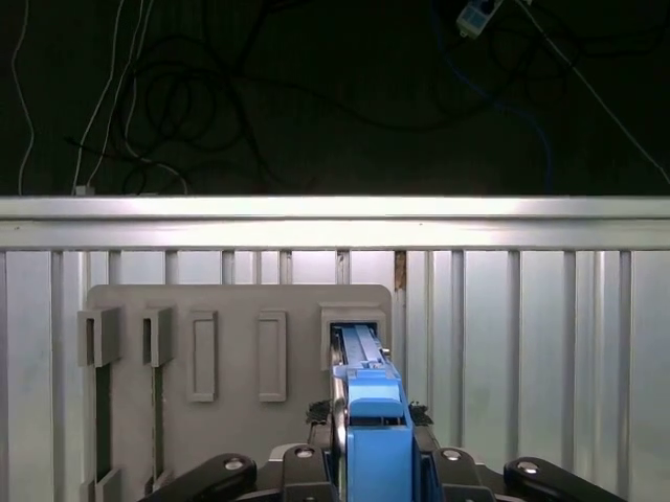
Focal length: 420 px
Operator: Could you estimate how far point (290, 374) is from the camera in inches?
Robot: It's roughly 10.8 inches from the lens.
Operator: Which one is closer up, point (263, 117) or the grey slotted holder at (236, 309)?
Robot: It's the grey slotted holder at (236, 309).
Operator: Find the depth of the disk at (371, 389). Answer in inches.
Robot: Around 5.3 inches.
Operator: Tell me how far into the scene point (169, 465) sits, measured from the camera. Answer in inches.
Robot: 10.9 inches from the camera.
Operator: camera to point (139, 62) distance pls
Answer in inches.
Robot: Point (139, 62) sits about 43.5 inches away.
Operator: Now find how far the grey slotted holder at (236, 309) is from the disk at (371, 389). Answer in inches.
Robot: Just about 6.3 inches.
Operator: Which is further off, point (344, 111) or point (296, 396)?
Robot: The more distant is point (344, 111).
